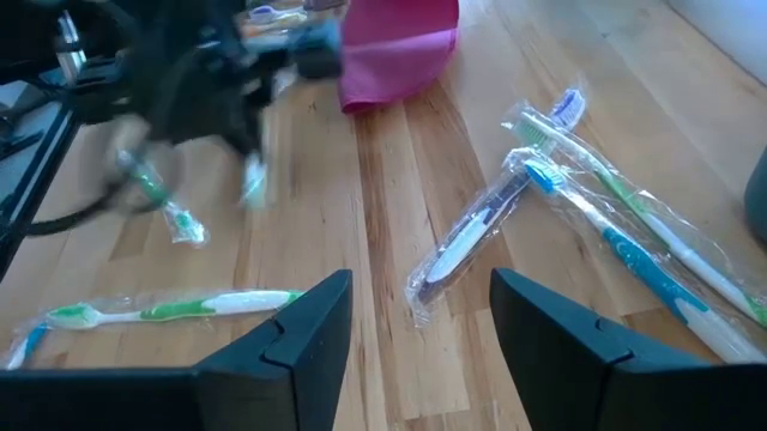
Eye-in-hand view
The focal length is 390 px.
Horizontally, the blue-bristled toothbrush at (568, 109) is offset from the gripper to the right.
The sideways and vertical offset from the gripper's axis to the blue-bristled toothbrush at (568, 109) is 0.115 m right and 0.029 m up.
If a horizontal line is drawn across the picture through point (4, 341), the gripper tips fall above it.
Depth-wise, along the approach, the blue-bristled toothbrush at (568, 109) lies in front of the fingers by 0.188 m.
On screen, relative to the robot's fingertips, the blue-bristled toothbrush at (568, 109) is higher.
